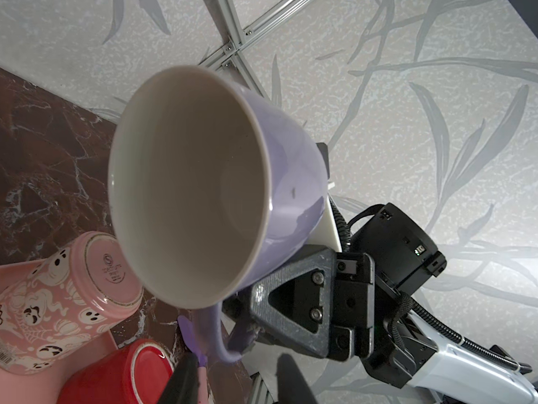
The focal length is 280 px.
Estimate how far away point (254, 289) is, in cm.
14.2
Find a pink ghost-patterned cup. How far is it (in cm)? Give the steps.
Location: (78, 294)
Edge pixels: (33, 270), (82, 344)
Apparent size = √((82 - 33)² + (344 - 270)²) = 89 px
Physical size ≈ 7.6 cm
Distance = focal length · physical size / apparent size = 280 · 7.6 / 89 = 23.9 cm
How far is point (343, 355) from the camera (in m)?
0.178
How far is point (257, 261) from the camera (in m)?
0.095
